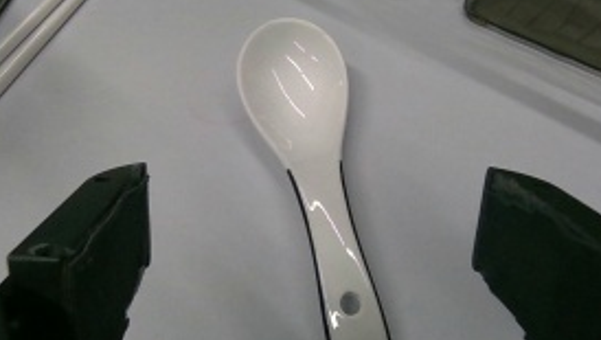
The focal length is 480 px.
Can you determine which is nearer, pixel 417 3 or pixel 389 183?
pixel 389 183

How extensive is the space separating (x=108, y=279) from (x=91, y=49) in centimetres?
19.1

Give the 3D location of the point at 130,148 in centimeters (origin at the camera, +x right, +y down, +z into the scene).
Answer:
(-6.9, -0.9, 19.0)

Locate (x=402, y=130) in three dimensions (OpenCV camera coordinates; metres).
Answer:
(0.038, -0.015, 0.183)

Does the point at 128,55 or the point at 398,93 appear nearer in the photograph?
the point at 398,93

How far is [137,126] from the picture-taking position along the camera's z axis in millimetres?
196

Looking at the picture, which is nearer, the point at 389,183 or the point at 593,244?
the point at 593,244

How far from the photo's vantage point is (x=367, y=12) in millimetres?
225

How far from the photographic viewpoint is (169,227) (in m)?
0.167

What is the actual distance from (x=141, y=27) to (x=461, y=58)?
154 mm

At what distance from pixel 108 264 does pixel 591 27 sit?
191 mm

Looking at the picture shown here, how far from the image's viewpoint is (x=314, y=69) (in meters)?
0.190

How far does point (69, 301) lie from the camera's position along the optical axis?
0.061 metres

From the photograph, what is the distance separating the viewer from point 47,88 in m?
0.215

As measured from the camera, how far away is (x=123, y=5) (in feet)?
0.813

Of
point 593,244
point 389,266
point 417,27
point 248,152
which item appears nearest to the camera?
point 593,244

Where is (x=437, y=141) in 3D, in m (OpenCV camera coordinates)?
(0.050, -0.011, 0.179)

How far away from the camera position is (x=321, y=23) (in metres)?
0.224

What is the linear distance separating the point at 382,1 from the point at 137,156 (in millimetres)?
135

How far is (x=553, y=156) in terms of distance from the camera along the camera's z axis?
0.171 m

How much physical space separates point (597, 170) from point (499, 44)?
6.7 centimetres

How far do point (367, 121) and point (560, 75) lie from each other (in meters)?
0.078

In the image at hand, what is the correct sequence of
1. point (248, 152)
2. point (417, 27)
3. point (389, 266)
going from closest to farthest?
point (389, 266) < point (248, 152) < point (417, 27)
